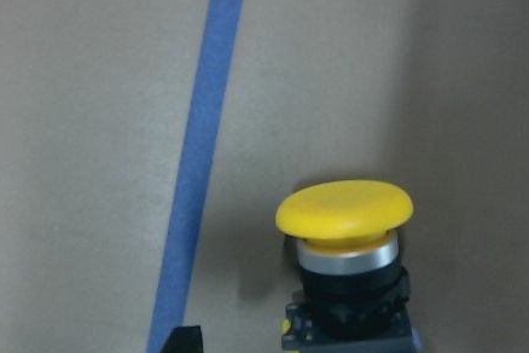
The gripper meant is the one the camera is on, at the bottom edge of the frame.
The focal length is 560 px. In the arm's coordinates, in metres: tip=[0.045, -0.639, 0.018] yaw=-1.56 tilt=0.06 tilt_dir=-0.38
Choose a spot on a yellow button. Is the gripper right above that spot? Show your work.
Yellow button: at (355, 210)
Spot straight below the gripper: (369, 336)
Gap right in the picture ≈ -0.005 m
Gap up in the picture ≈ 0.038 m
Picture right, in the arm's axes = (cos(yaw), sin(yaw)) = (cos(-1.56), sin(-1.56)) = (0.011, -1.000)
Picture up, in the arm's axes = (-sin(yaw), cos(yaw)) = (1.000, 0.011)
Move = gap right * picture right + gap up * picture up = -0.005 * (0.011, -1.000) + 0.038 * (1.000, 0.011) = (0.038, 0.005) m
Target = tip + move = (0.045, -0.639) + (0.038, 0.005) = (0.083, -0.634) m
Distance to move = sqrt(0.038^2 + 0.005^2) = 0.038 m
Lined up (within 0.02 m)? 0.038 >= 0.02, so no
